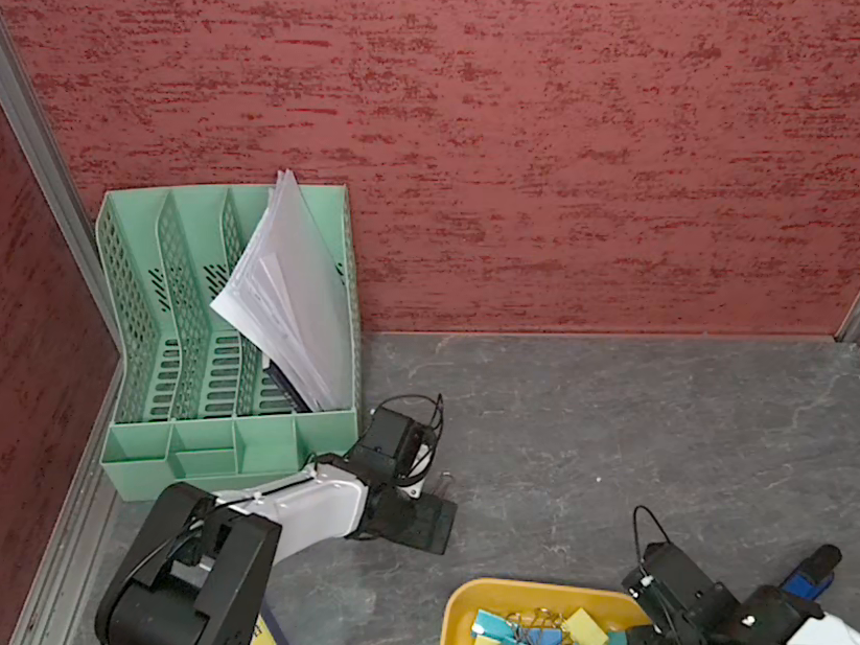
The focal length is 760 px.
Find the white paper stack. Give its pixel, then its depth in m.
(291, 295), 0.961 m
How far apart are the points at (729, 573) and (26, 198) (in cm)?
103.9
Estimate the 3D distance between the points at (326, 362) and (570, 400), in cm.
37.1
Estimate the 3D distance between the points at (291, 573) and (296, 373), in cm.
25.7
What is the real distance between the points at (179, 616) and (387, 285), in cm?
75.5
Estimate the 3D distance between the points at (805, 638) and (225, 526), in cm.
44.5
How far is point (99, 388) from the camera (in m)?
1.201
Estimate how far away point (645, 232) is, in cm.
111.5
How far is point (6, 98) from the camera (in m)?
0.924
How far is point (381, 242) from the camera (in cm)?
112.6
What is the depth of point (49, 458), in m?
1.050
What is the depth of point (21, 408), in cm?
98.3
